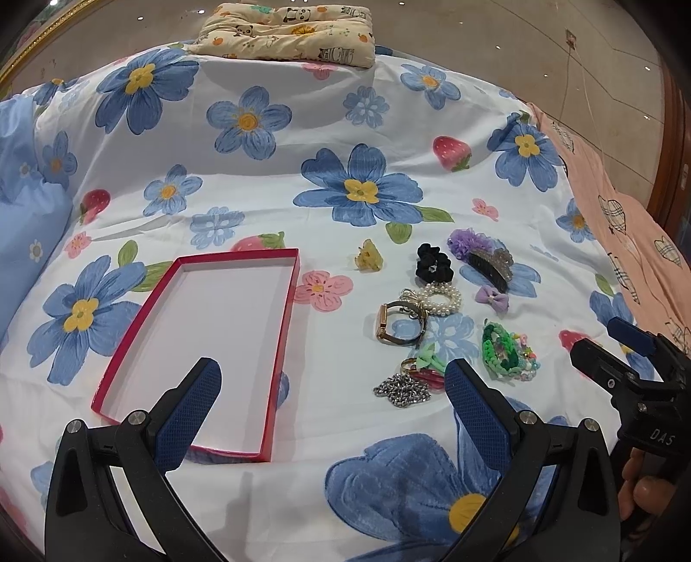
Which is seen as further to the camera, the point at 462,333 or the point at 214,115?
the point at 214,115

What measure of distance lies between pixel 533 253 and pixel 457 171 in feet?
0.976

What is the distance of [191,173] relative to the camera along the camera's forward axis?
19.52 inches

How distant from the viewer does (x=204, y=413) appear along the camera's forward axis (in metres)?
0.087

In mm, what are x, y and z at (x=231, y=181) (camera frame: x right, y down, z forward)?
(-219, -222, 516)

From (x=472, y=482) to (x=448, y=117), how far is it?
2.449 feet

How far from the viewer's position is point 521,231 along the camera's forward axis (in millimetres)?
523

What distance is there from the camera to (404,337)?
295mm

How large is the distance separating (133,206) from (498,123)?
96.7cm

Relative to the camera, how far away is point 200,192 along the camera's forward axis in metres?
0.491

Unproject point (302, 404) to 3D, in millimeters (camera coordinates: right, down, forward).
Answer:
(-29, 112, 230)

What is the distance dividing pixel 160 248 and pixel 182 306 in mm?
175

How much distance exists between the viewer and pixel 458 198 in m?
0.575

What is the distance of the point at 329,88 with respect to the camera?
0.481 metres

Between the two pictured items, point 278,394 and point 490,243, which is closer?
point 278,394

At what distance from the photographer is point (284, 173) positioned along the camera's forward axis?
0.545 meters

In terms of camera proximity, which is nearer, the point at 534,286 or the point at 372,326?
the point at 372,326
